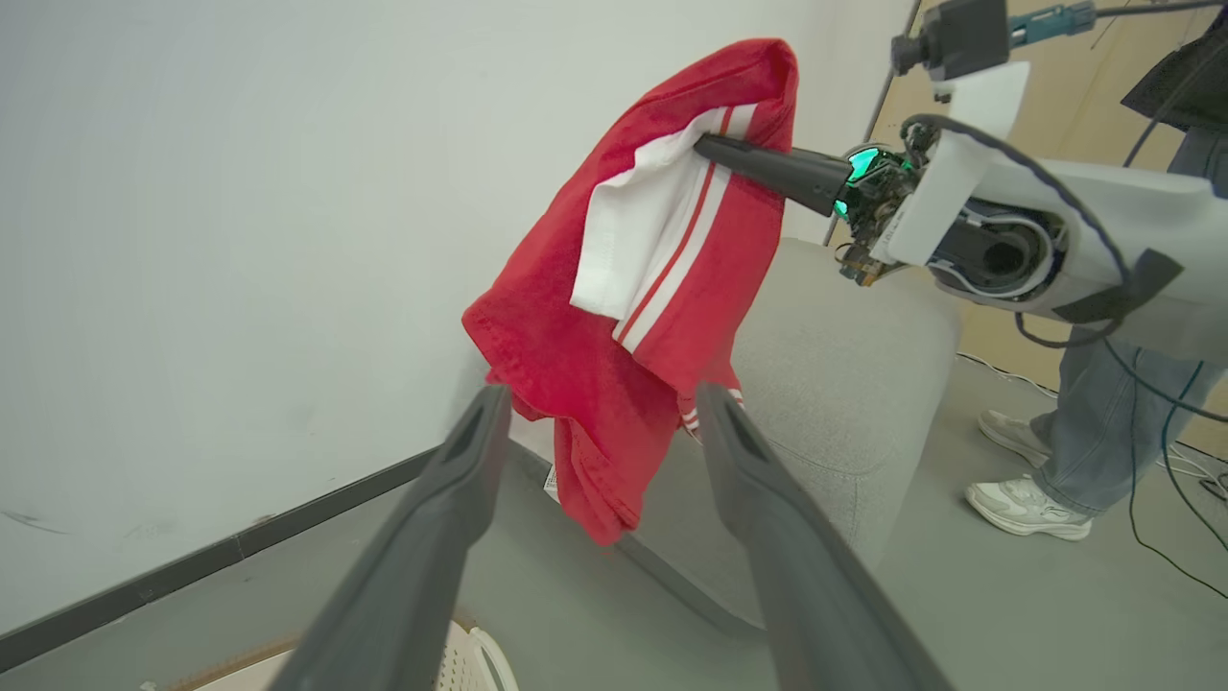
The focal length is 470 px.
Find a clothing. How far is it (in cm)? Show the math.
Location: (625, 260)
Opposite edges: (560, 190), (736, 328)
Size in the image = sqrt((736 - 560)**2 + (328 - 190)**2) = 224 px
Physical size ~ 12.0 cm
Depth = focal length * physical size / size in the image = 470 * 12.0 / 224 = 25.2 cm
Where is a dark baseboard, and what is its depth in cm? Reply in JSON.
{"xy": [173, 577], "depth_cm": 52.8}
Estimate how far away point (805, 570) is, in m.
0.06
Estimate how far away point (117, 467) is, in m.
0.45
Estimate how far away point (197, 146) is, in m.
0.40
